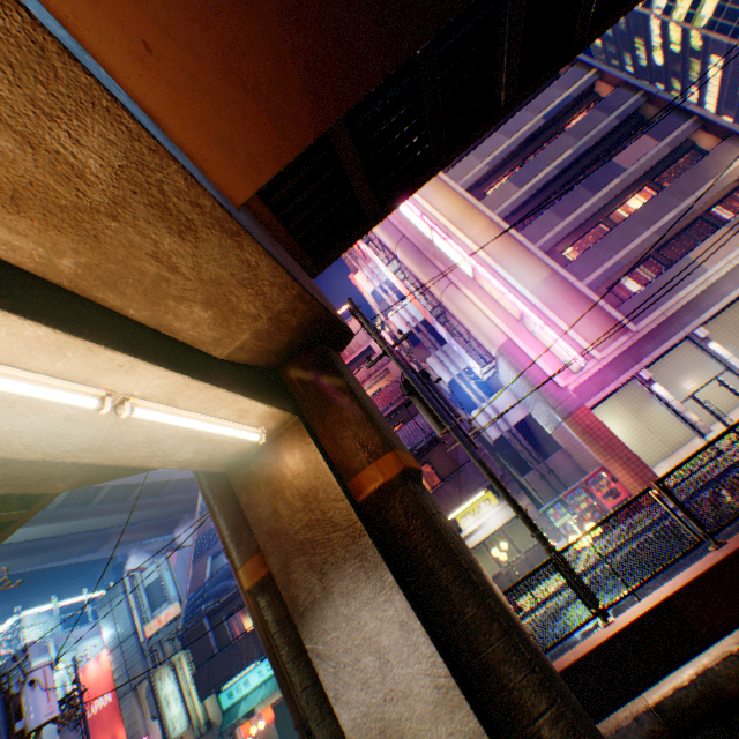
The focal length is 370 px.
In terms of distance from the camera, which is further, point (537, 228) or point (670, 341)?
point (537, 228)

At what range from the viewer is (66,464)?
4.74 m

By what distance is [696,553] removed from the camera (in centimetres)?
955

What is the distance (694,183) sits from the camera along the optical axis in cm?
1767

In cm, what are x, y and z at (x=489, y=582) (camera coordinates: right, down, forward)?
(176, 314, 544)

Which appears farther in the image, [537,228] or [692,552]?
[537,228]

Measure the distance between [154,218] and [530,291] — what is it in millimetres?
18908

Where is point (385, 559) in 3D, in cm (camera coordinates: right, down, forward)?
(21, 254, 494)

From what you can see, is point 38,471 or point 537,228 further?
point 537,228

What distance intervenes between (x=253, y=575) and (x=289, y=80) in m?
6.51

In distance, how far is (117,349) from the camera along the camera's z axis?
3170 millimetres

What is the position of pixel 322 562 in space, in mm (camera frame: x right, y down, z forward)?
(-648, 2681, 5121)

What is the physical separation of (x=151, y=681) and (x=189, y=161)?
26834 millimetres

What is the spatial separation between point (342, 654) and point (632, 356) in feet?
57.4

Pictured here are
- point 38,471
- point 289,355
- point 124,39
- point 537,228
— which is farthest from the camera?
point 537,228

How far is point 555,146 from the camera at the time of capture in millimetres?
20656

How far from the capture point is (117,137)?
260 cm

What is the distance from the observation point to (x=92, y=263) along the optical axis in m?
3.13

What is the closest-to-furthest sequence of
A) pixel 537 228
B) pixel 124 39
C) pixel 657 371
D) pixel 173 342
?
1. pixel 124 39
2. pixel 173 342
3. pixel 537 228
4. pixel 657 371

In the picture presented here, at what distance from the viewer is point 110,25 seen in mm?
2766

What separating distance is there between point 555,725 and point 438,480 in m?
14.4

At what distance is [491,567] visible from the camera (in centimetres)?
1866

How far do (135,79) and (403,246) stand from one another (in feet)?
66.6
